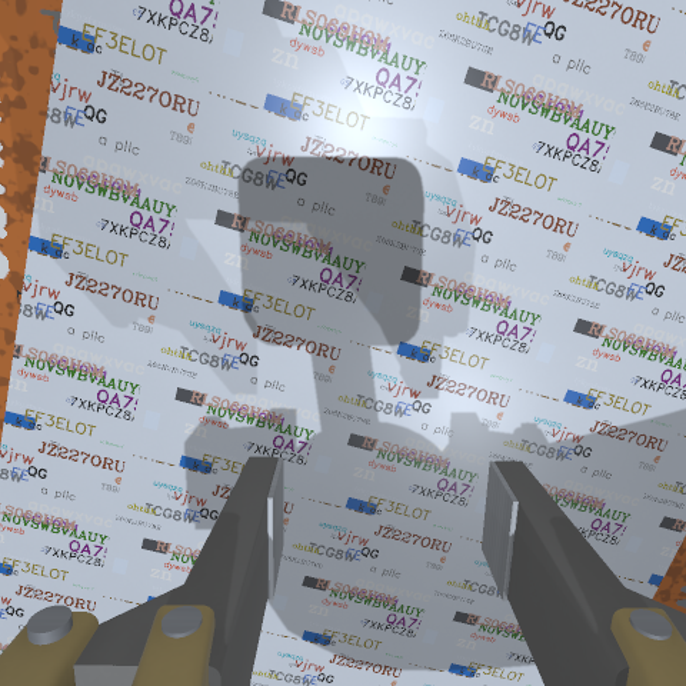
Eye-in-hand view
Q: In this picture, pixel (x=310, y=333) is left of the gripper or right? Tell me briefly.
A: Pixel (x=310, y=333) lies to the gripper's left.
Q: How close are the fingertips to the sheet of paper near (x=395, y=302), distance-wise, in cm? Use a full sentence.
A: The gap from the gripper tips to the sheet of paper near (x=395, y=302) is around 5.7 cm.
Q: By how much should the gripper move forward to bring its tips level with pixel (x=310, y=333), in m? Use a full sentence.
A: Projected onto the approach axis, the distance from the fingertips to pixel (x=310, y=333) comes to 0.043 m.
